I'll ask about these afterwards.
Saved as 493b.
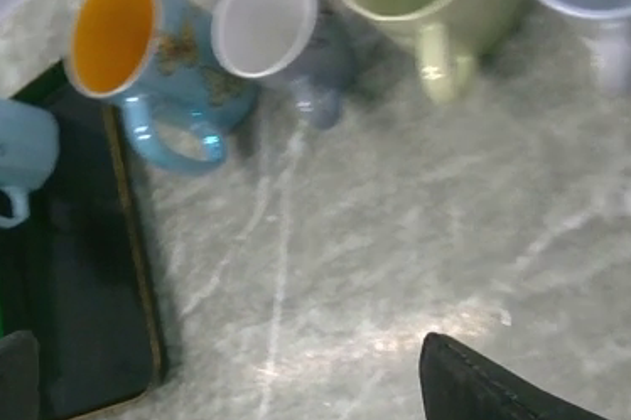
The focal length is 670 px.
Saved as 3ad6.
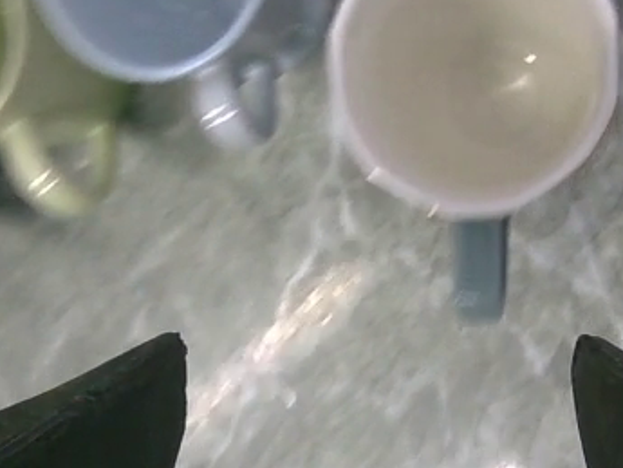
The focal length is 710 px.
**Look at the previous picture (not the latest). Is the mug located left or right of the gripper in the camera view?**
left

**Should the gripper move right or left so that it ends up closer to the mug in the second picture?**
right

